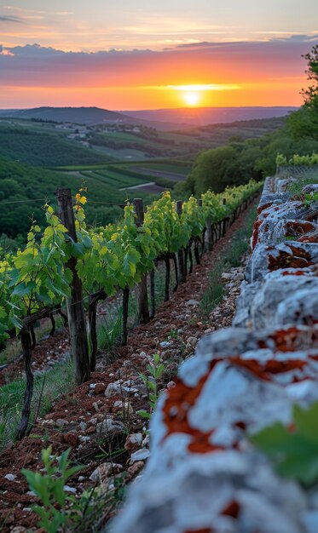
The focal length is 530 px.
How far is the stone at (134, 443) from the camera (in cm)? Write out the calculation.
Edge pixels: (132, 433), (132, 452)
Physical span ≈ 14.2 cm
Span in the image = 452 − 433 = 19 px
Depth = focal length × physical span ÷ span in the image = 530 × 14.2 ÷ 19 = 396.1 cm
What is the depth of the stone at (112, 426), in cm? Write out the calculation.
Edge pixels: (96, 427), (124, 427)
Physical span ≈ 23.4 cm
Span in the image = 124 − 96 = 28 px
Depth = focal length × physical span ÷ span in the image = 530 × 23.4 ÷ 28 = 442.9 cm
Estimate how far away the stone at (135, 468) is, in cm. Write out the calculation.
Edge pixels: (142, 460), (129, 478)
Physical span ≈ 14.2 cm
Span in the image = √((142 − 129)² + (478 − 460)²) = 22 px
Depth = focal length × physical span ÷ span in the image = 530 × 14.2 ÷ 22 = 342.1 cm
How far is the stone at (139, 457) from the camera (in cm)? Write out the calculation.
Edge pixels: (130, 458), (149, 452)
Physical span ≈ 13.8 cm
Span in the image = √((149 − 130)² + (458 − 452)²) = 20 px
Depth = focal length × physical span ÷ span in the image = 530 × 13.8 ÷ 20 = 365.7 cm
